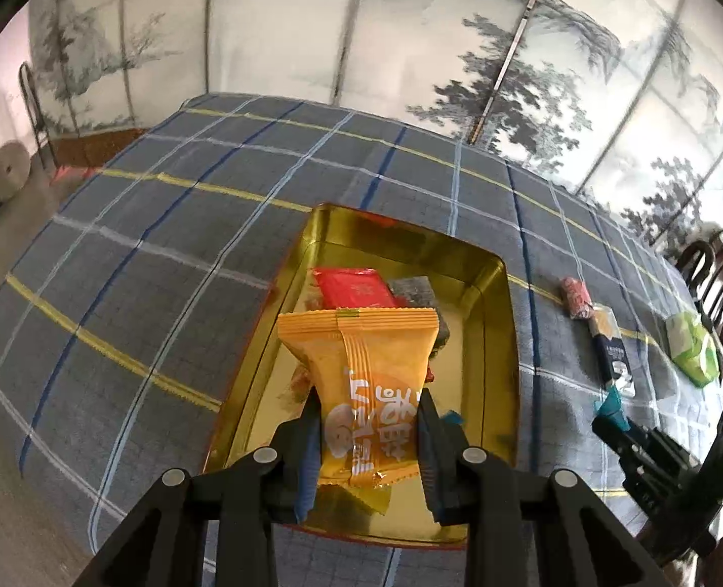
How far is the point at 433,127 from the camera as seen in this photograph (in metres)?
0.93

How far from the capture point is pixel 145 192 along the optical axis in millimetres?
311

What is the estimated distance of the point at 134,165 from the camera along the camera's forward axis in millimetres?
345

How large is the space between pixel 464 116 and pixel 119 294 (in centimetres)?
102.0

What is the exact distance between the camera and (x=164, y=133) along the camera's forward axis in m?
0.41

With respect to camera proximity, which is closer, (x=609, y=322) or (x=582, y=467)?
(x=582, y=467)

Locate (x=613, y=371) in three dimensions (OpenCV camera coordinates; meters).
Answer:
(0.277, 0.080, 0.251)

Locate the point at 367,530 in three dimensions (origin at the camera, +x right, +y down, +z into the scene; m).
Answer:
(0.003, 0.151, 0.157)

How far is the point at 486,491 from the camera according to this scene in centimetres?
6.0

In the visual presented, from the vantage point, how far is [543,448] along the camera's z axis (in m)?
0.21

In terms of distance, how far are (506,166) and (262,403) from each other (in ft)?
1.87

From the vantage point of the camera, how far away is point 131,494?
0.445ft

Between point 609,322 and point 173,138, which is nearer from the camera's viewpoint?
point 609,322

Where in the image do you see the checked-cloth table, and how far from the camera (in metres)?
(170,202), 0.306 metres

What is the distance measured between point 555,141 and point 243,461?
119.0 centimetres

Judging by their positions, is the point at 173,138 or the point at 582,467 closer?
the point at 582,467

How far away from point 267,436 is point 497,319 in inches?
7.97

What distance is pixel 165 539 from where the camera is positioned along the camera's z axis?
4.2cm
